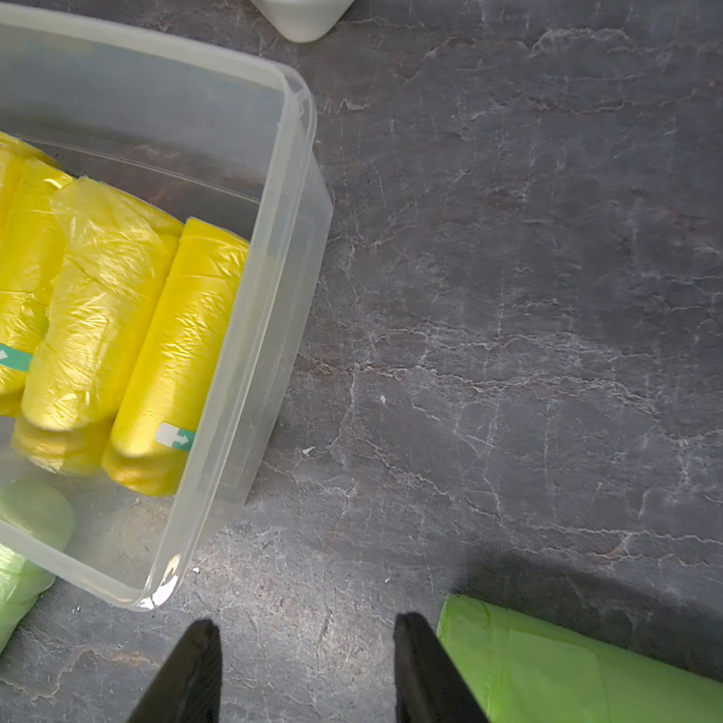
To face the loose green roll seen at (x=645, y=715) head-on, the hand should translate 12.3 centimeters right and 8.8 centimeters down.
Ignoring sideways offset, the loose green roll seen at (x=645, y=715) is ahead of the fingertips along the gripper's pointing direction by 4.2 centimeters.
